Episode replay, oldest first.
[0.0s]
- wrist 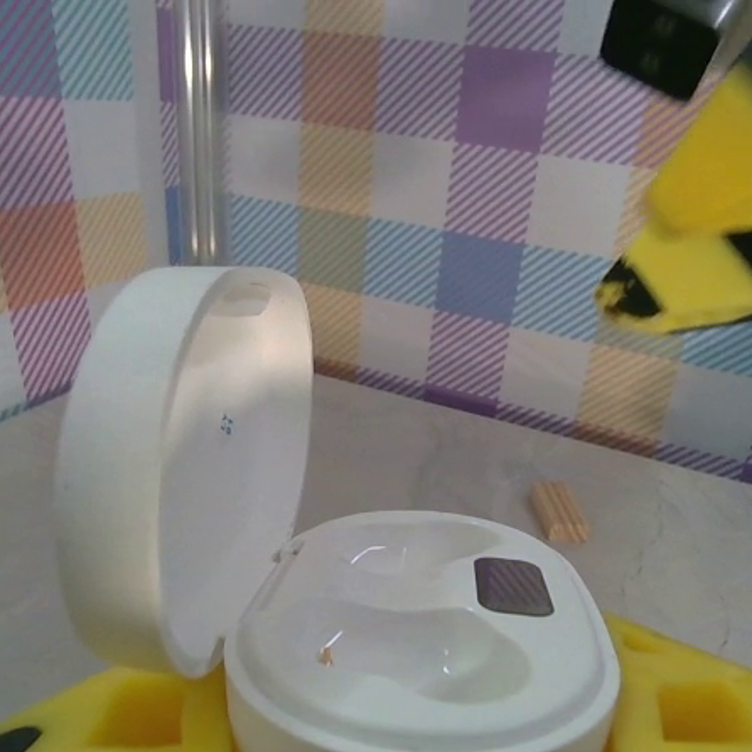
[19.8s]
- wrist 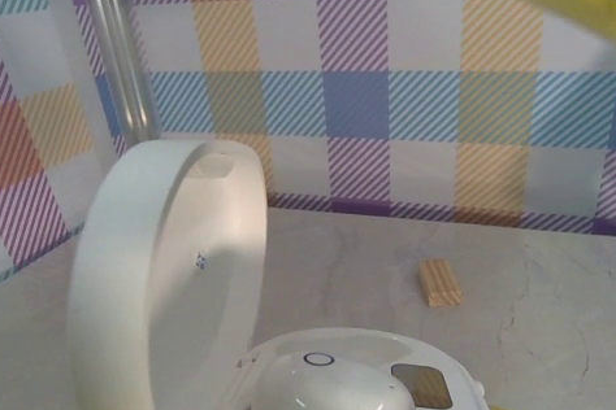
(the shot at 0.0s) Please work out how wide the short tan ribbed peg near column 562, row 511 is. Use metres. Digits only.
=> 0.036
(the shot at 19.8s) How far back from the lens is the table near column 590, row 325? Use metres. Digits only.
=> 0.437
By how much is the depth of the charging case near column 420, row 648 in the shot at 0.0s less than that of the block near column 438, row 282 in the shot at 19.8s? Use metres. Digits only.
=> 0.419
